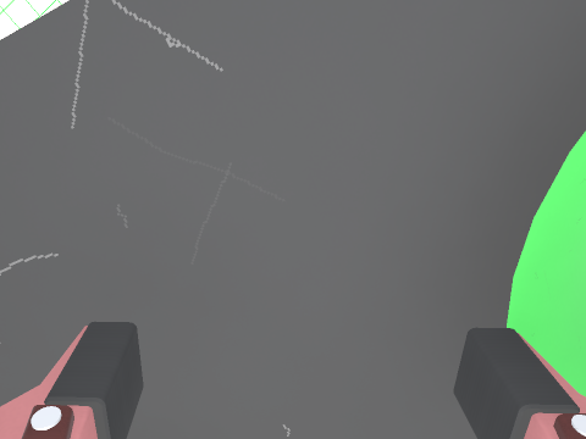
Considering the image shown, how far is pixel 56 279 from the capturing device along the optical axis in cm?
12.6

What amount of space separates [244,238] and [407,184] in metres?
0.045

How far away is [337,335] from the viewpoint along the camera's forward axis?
13.6 centimetres

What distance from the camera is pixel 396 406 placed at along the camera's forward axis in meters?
0.148

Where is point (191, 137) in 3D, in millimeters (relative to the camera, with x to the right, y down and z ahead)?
(-25, -21, 111)

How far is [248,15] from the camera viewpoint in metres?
0.100

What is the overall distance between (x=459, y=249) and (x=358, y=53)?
59 mm

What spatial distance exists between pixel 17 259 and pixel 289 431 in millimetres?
102

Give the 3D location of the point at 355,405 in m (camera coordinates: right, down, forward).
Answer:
(0.020, 0.060, 0.148)

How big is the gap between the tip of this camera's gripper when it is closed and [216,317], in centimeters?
3.7

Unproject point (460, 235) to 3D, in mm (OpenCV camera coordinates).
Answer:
(45, 4, 124)

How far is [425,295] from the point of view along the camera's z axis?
0.131 meters

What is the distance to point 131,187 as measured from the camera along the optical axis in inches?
4.54

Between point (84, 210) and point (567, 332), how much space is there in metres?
0.130

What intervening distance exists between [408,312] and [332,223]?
1.45 inches

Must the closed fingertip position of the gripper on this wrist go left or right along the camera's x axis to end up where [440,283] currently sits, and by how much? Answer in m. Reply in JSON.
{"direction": "right", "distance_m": 0.040}

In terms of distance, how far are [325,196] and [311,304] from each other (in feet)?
0.110

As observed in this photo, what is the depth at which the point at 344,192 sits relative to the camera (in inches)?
4.64

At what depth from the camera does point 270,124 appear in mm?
110

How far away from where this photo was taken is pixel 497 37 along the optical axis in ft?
0.342
